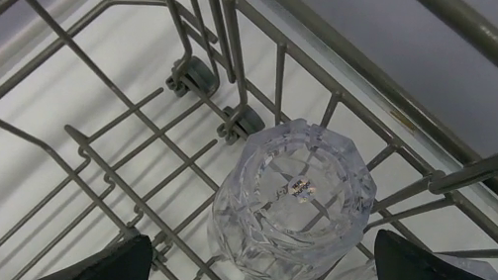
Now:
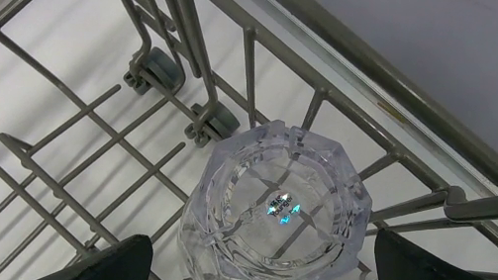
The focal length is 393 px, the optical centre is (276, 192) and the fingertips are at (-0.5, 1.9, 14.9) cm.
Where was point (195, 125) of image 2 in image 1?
[226, 124]
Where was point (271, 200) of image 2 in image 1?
[293, 183]
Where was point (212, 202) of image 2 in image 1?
[245, 183]
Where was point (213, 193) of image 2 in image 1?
[245, 176]
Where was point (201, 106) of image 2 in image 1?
[232, 108]
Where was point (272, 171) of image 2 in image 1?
[293, 166]
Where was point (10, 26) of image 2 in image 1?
[79, 36]
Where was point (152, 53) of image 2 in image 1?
[192, 62]
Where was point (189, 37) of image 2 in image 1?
[230, 50]
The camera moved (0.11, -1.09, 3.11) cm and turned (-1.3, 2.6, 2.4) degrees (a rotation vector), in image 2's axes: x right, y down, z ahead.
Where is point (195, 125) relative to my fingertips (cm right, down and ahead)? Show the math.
Match in image 1: (226, 124)
Lens distortion: small
With the camera's turn undone = (226, 124) rotated by (1.3, -2.6, -2.4) degrees = (204, 117)
Disparity in x = 204 - 195 = 9 px, too small to triangulate
Estimated depth ~ 23.8 cm
Right of the camera = (x - centre x) * depth / focal length = (195 - 276) * 23.8 / 393 = -4.9 cm
Down from the camera = (y - centre y) * depth / focal length = (125 - 192) * 23.8 / 393 = -4.1 cm
From the fingertips = (right, down, depth) - fingertips = (-4.9, -4.1, 23.8) - (-0.5, 1.9, 14.9) = (-4.4, -6.0, 8.9) cm
Would closing now pinch that exact spot? no
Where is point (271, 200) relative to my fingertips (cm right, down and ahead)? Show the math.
Match in image 1: (293, 183)
Lens distortion: small
With the camera's turn undone = (293, 183) rotated by (1.3, -2.6, -2.4) degrees = (275, 174)
Disparity in y = 174 - 200 = -26 px
Pixels from centre = 174 - 192 = -18 px
Depth = (focal length * move down - pixels from centre * move ahead) / disparity = (393 * (-1.09) - (-18) * 3.11) / (-26) = (-428.37 - (-55.98)) / (-26) = -372.39 / (-26) = 14.3 cm
Right of the camera = (x - centre x) * depth / focal length = (271 - 276) * 14.3 / 393 = -0.2 cm
Down from the camera = (y - centre y) * depth / focal length = (200 - 192) * 14.3 / 393 = 0.3 cm
From the fingertips = (right, down, depth) - fingertips = (-0.2, 0.3, 14.3) - (-0.5, 1.9, 14.9) = (0.3, -1.6, -0.6) cm
Would closing now pinch that exact spot? maybe
